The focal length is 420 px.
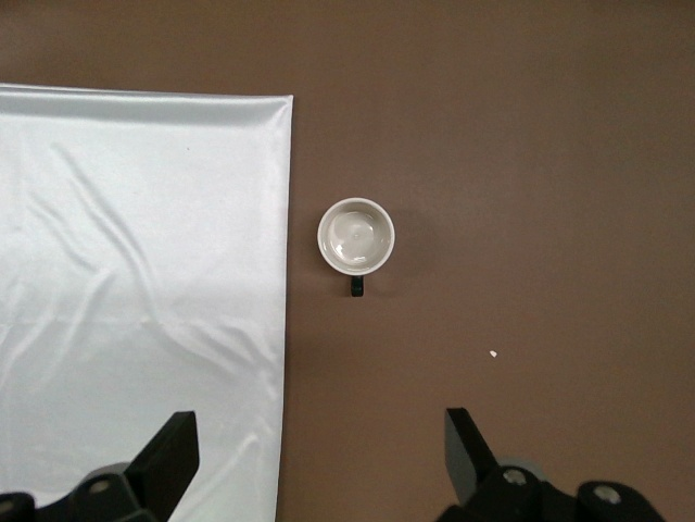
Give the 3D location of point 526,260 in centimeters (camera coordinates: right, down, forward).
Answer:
(24.9, -0.3, 59.2)

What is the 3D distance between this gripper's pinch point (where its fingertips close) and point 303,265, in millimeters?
444

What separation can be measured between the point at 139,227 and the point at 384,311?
373 millimetres

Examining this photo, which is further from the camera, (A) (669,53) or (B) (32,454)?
(B) (32,454)

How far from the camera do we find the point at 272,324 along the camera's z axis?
23.83 inches

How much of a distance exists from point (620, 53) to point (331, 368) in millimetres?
595

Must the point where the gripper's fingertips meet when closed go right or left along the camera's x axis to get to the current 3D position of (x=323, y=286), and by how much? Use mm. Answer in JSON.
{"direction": "left", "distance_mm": 28}

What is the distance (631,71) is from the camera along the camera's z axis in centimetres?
57.4

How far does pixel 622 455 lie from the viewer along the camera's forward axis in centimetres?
60.4

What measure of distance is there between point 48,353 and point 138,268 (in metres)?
0.190

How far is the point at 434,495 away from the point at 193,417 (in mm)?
564

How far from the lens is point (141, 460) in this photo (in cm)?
11.6

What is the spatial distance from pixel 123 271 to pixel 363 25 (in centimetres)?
48.8

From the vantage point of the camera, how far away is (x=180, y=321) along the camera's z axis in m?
0.609

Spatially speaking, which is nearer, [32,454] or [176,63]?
[176,63]

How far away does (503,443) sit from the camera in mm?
608

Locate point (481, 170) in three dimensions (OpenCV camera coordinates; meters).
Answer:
(0.184, -0.129, 0.587)

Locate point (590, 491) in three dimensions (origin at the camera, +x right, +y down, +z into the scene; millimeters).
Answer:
(56, 54, 98)

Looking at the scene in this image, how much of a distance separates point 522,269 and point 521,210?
0.083 meters

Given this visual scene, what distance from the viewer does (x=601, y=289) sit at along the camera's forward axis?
592 millimetres

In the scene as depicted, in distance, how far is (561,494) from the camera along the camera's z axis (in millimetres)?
106

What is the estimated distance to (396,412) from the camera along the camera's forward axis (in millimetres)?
609

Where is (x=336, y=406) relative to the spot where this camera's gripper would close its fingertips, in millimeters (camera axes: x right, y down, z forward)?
(-9, 149, 447)

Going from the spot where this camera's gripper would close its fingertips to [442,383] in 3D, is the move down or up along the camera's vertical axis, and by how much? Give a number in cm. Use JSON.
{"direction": "down", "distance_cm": 11.4}
